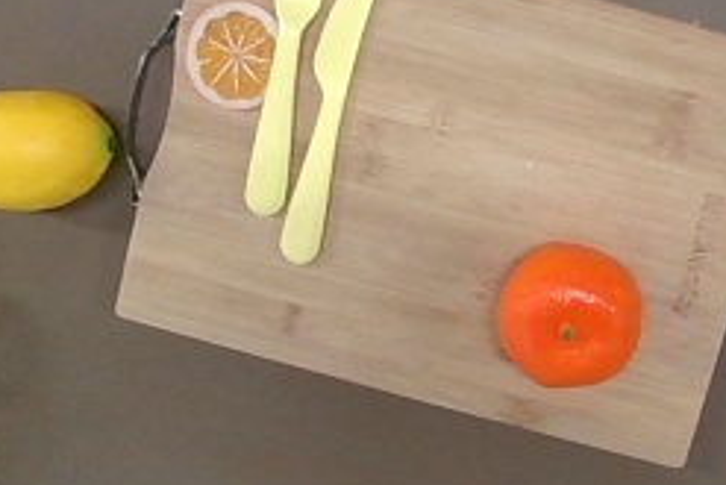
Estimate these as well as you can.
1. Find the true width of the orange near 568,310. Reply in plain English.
About 0.071 m.
